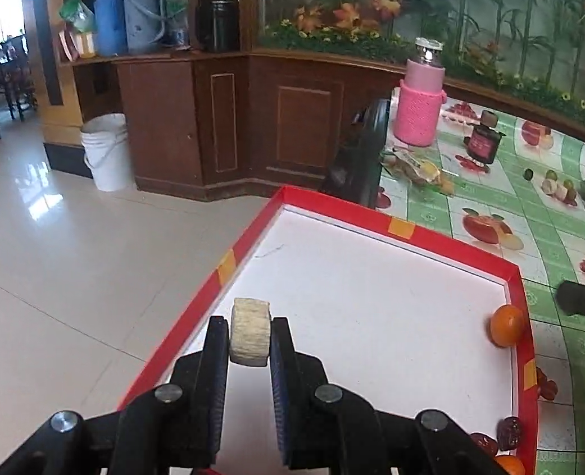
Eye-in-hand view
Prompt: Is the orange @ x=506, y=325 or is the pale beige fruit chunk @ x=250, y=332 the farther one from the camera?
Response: orange

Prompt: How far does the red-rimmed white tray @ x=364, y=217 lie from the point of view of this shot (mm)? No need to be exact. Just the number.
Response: 332

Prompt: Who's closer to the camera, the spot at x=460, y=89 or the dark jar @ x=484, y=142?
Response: dark jar @ x=484, y=142

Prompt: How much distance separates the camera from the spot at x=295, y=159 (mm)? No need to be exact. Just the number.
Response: 1579

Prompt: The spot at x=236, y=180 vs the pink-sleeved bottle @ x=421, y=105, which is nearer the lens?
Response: pink-sleeved bottle @ x=421, y=105

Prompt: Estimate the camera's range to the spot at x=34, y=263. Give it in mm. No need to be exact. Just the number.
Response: 1241

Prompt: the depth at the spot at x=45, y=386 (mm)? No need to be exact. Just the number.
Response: 835

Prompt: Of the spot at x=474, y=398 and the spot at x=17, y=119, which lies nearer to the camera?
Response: spot at x=474, y=398

